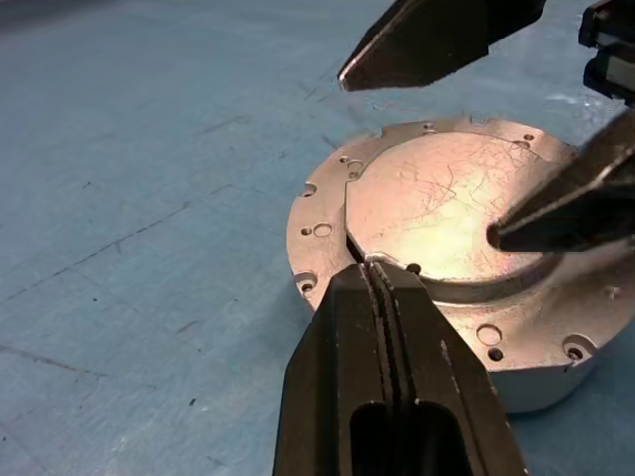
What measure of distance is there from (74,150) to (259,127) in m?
0.11

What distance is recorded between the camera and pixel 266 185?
8.37 inches

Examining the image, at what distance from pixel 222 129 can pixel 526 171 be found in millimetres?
186

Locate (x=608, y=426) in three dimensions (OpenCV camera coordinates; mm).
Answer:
(82, 53, 119)

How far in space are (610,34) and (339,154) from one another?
0.291ft

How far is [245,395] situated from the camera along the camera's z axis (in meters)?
0.13

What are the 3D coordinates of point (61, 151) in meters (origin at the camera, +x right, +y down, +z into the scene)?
(-0.147, -0.050, 0.254)

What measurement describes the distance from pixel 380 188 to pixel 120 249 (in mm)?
121

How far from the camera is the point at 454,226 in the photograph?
4.36 inches

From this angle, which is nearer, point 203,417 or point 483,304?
point 483,304

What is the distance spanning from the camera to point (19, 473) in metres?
0.12

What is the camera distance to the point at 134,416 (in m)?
0.13

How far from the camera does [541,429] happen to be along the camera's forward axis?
119 mm

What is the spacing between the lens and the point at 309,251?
0.12m

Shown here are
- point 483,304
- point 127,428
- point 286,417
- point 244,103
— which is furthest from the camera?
point 244,103

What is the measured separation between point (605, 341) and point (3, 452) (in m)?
0.16

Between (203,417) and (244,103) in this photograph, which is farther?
(244,103)

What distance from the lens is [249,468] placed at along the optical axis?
11.8cm

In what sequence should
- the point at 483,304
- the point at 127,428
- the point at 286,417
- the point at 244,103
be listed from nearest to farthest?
the point at 286,417
the point at 483,304
the point at 127,428
the point at 244,103

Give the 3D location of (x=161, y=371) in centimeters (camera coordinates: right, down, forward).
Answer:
(-5.0, 4.3, 14.2)

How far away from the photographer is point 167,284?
0.558 feet

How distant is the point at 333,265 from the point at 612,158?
2.71 inches
